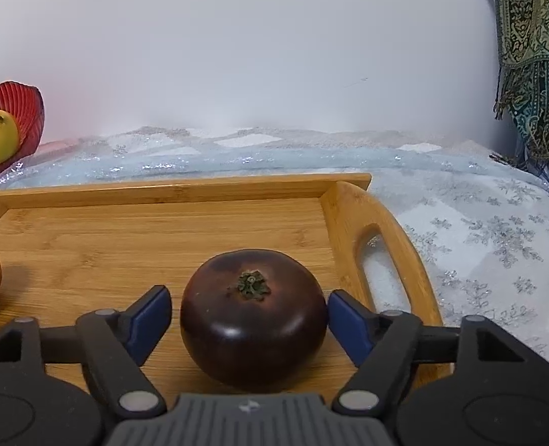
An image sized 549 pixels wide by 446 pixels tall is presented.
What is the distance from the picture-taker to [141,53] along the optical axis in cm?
53.5

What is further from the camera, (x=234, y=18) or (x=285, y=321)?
(x=234, y=18)

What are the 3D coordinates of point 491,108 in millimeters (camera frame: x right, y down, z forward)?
(382, -192, 556)

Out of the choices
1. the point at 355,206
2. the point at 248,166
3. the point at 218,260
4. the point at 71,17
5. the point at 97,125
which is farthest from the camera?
the point at 97,125

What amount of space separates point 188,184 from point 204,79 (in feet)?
1.08

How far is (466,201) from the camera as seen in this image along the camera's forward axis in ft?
1.06

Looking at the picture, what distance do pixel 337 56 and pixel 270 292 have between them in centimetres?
48.5

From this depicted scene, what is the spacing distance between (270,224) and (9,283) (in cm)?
19.5

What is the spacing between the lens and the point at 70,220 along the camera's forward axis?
28.0 centimetres

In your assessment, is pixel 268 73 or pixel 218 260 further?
pixel 268 73

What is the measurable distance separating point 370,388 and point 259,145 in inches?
17.44

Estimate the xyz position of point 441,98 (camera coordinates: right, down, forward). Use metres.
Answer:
(0.278, -0.202, 0.554)

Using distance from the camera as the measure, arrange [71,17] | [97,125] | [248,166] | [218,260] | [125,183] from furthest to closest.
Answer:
[97,125]
[71,17]
[248,166]
[125,183]
[218,260]

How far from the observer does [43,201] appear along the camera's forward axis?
29.9 cm

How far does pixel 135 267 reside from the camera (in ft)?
0.76

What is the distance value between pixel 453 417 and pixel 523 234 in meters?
0.29

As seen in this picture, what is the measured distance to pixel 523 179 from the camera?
36.7 cm

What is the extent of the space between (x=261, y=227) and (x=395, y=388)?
8.18 inches

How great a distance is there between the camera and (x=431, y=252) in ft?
0.83

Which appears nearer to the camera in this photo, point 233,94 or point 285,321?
point 285,321

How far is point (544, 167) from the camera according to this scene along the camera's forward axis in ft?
1.39

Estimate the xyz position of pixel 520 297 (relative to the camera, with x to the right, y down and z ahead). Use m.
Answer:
(0.164, 0.051, 0.208)

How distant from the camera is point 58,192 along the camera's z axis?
0.29 meters
